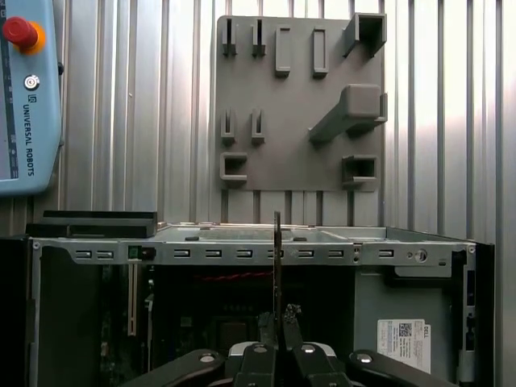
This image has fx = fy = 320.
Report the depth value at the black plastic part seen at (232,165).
14.7 inches
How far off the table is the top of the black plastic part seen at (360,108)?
5.7 inches
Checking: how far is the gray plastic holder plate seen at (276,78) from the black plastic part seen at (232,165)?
4.9 inches
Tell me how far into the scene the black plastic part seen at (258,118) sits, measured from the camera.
15.1 inches
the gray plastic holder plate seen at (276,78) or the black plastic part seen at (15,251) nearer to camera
the black plastic part
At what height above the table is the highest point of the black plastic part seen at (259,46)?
1.1 inches
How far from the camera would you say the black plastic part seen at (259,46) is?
14.9 inches
